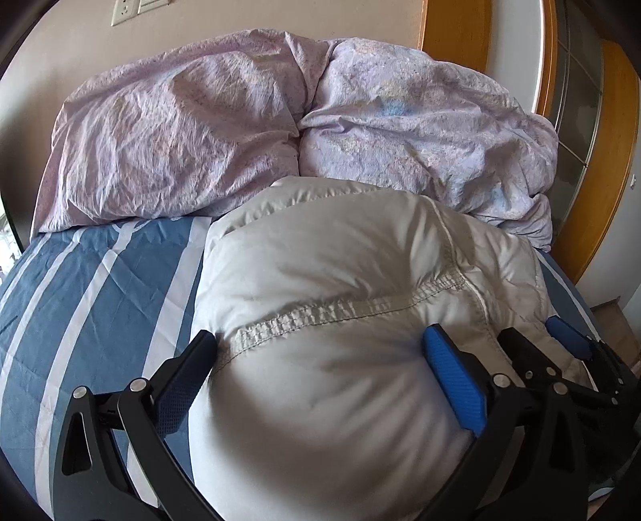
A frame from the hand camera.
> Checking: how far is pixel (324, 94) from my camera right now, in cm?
The camera is 31.3cm from pixel (324, 94).
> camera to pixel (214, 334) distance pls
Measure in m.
0.111m from the camera.
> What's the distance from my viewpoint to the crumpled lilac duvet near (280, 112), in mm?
Its depth is about 304mm.
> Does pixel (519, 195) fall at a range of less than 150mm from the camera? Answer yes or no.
No.
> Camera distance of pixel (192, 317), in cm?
That's 20.9cm.
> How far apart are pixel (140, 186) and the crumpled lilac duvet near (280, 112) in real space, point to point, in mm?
The distance is about 225mm.
